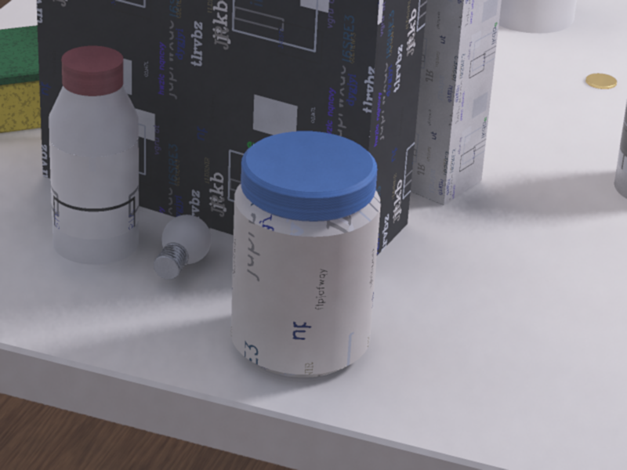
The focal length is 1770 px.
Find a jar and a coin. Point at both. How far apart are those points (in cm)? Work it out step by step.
Jar: at (304, 253), depth ≈ 78.2 cm
Coin: at (601, 81), depth ≈ 111.0 cm
Gap across the image ≈ 21.3 cm
Depth gap = 111.0 - 78.2 = 32.8 cm
Distance = √(gap across the image² + depth gap²) = √(21.3² + 32.8²) = 39.1 cm
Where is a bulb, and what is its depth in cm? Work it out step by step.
Location: (182, 245)
Opposite edges: (165, 227), (191, 262)
Span in pixels = √((191 - 165)² + (262 - 227)²) = 44 px
Real span ≈ 2.3 cm
Distance = focal length · real span / span in pixels = 1770 · 2.3 / 44 = 92.5 cm
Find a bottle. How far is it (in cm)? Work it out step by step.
Location: (94, 160)
Opposite edges: (91, 46), (97, 264)
Span in pixels = √((97 - 91)² + (264 - 46)²) = 218 px
Real span ≈ 11.1 cm
Distance = focal length · real span / span in pixels = 1770 · 11.1 / 218 = 90.1 cm
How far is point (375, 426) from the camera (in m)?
0.794
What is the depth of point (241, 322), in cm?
81.9
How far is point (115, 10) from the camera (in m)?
0.900
